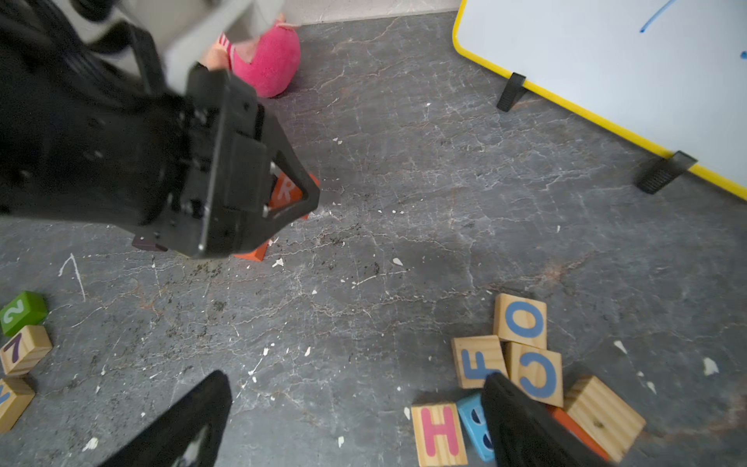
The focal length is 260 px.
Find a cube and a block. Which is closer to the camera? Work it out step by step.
Cube: at (519, 325), depth ≈ 18.2 cm
Block: at (605, 417), depth ≈ 15.6 cm
Comparison: 15.6 < 18.2
Answer: block
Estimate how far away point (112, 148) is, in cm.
8.6
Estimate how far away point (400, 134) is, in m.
0.28
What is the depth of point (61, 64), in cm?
7.6
